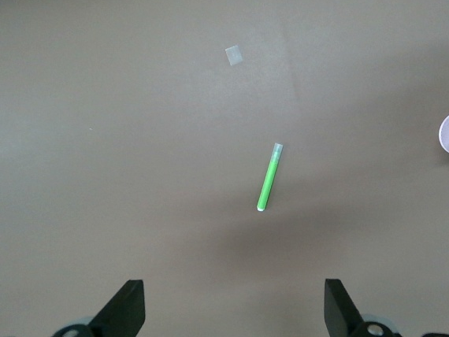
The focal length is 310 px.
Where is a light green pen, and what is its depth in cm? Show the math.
Location: (277, 150)
Edge pixels: (260, 210), (279, 144)
Apparent size = √((279 - 260)² + (210 - 144)²) = 69 px
True size ≈ 12.8 cm
Depth = focal length · true size / apparent size = 310 · 12.8 / 69 = 57.5 cm
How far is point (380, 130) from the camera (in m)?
0.55
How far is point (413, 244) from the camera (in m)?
0.58
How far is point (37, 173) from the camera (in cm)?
59.1
